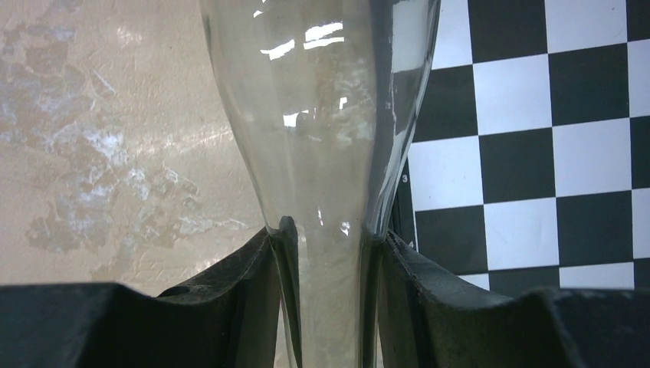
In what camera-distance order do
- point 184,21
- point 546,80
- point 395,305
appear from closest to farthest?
point 395,305 → point 546,80 → point 184,21

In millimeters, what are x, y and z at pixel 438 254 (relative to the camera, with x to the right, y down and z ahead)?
(57, 35, 177)

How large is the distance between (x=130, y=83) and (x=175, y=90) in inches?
1.15

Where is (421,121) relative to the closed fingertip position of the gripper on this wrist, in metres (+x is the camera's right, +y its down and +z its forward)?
(0.048, -0.060, 0.022)

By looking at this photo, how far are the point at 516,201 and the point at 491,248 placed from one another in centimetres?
2.8

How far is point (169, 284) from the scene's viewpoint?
217 mm

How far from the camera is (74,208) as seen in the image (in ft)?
0.71

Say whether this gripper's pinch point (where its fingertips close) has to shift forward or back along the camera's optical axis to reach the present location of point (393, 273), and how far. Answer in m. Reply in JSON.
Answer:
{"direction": "back", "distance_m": 0.043}

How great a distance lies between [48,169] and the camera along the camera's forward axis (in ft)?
0.71

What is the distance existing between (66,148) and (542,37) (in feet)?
0.93

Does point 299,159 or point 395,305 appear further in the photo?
point 299,159

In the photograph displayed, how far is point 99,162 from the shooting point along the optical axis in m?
0.21

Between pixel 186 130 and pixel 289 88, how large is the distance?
0.07 meters

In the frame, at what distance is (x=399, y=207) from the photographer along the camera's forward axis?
0.579 ft

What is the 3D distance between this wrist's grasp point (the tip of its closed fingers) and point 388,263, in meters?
0.04

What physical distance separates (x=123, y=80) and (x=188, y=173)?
0.07 m

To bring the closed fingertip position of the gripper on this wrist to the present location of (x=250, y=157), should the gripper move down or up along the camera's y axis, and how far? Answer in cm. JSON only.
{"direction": "up", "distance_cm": 4.5}

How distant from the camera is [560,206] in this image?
0.17 m

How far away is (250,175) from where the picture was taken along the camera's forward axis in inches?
8.00

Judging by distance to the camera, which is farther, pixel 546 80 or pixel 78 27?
pixel 78 27

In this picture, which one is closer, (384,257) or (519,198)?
(384,257)

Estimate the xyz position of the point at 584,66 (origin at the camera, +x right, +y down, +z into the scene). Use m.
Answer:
(0.123, -0.059, 0.160)

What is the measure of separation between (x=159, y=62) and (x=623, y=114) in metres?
0.25

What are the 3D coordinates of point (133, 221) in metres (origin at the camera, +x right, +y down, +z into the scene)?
(-0.128, 0.022, 0.214)

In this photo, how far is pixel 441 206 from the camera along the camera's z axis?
174 mm

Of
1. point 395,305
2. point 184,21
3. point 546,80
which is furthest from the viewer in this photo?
point 184,21

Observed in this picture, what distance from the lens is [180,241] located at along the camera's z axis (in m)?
0.21
